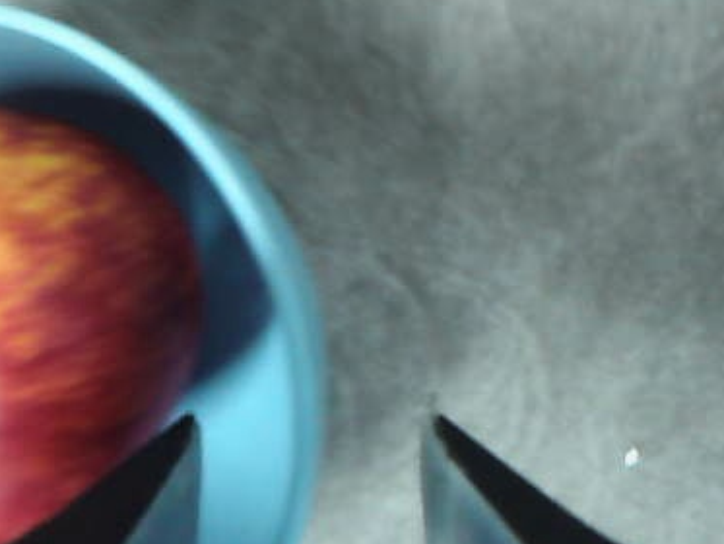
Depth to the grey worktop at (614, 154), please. 159 mm
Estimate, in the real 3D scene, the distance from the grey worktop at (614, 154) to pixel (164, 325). 85 mm
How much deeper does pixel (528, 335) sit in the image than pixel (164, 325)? 28 mm
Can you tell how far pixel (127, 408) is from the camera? 133 mm
